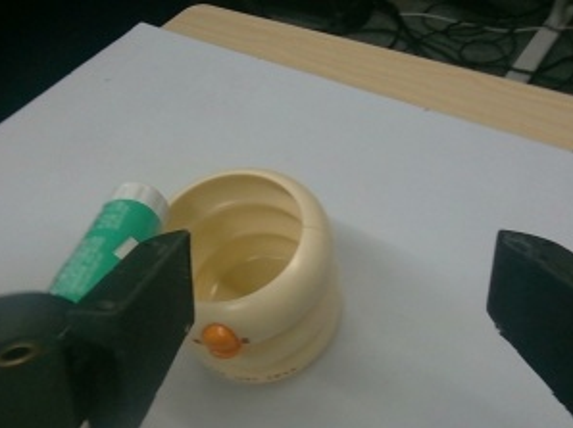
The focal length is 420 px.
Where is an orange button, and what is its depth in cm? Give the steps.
Pixel: (220, 340)
Opposite edges: (210, 352), (232, 330)
Size in the image = sqrt((232 - 210)^2 + (352 - 330)^2) = 31 px
Physical size: about 1.5 cm
Distance = focal length * physical size / size in the image = 420 * 1.5 / 31 = 20.3 cm
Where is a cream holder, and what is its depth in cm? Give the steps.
Pixel: (250, 215)
Opposite edges: (236, 171), (278, 378)
Size in the image = sqrt((278 - 236)^2 + (378 - 171)^2) = 211 px
Physical size: about 12.2 cm
Distance = focal length * physical size / size in the image = 420 * 12.2 / 211 = 24.3 cm
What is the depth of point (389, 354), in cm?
26.2
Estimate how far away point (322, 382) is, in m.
0.258
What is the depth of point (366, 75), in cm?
45.2
